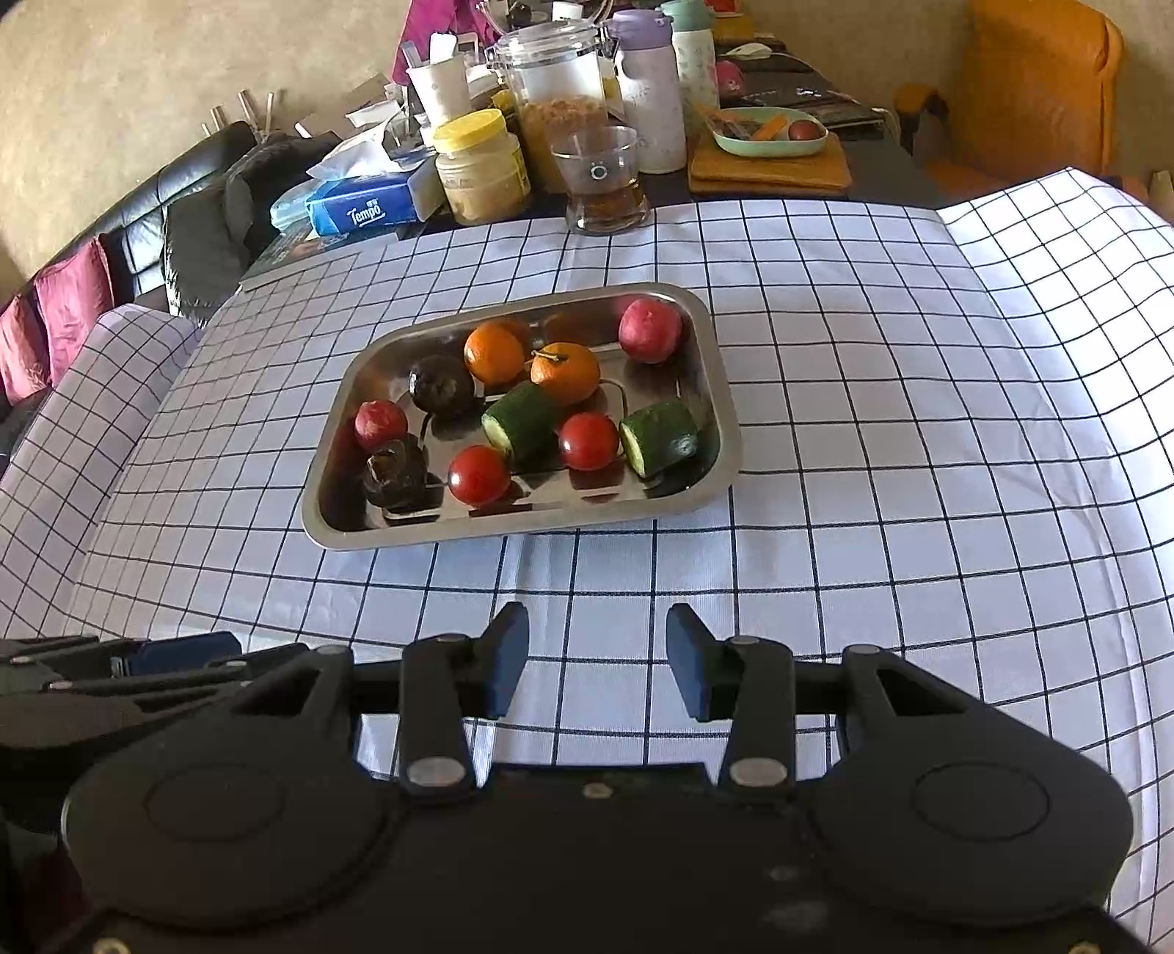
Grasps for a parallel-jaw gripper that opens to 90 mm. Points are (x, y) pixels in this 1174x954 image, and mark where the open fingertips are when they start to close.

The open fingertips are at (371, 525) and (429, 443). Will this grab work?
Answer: Yes

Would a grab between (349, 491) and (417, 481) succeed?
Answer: No

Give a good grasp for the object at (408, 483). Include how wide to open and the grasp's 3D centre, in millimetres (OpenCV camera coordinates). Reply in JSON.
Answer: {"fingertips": [[360, 517], [440, 451]], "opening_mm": 66, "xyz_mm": [-125, 1, 326]}

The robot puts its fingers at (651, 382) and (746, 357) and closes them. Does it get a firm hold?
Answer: Yes

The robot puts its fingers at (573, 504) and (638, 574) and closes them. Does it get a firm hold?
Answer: Yes

